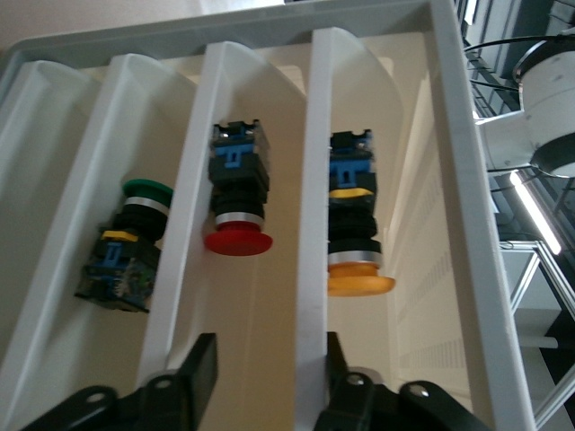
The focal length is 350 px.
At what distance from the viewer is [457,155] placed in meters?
0.149

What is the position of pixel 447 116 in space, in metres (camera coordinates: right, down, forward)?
(0.072, -0.047, 0.158)

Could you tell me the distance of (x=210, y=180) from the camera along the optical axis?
196mm

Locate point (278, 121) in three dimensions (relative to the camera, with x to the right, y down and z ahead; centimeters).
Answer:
(-0.8, -7.1, 25.2)

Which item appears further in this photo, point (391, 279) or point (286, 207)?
point (286, 207)

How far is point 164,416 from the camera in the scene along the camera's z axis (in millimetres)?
91

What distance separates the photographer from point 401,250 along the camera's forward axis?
353 millimetres

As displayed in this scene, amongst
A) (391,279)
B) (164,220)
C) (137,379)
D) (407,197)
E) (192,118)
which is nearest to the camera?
(137,379)

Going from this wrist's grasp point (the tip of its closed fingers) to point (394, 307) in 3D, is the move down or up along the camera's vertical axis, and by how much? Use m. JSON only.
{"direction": "down", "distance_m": 0.050}

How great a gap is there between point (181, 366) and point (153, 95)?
19.6 centimetres

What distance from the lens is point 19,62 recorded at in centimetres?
23.3

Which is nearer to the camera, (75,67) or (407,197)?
(75,67)

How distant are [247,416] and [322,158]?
0.188 metres

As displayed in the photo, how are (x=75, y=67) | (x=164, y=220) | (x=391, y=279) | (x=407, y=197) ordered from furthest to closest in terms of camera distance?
(x=407, y=197), (x=75, y=67), (x=164, y=220), (x=391, y=279)

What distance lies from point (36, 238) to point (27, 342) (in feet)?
0.298

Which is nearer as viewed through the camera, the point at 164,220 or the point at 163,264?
the point at 163,264

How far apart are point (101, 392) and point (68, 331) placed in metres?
0.091

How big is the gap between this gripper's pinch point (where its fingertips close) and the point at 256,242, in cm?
5.6

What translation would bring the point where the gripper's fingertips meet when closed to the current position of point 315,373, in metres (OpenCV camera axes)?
(0.020, -0.004, -0.034)

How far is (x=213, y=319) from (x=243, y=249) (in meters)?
0.044

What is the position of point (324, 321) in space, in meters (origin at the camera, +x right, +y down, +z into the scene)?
(0.014, 0.040, 0.138)

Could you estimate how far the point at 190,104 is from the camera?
256 mm

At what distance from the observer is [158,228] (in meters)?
0.213

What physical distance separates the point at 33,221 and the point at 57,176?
3.5 cm

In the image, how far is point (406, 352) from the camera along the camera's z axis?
35.8cm

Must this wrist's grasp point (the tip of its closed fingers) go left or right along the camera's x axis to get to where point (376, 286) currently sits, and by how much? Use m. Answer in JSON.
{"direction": "right", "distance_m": 0.050}

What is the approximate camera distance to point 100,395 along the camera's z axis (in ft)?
0.349
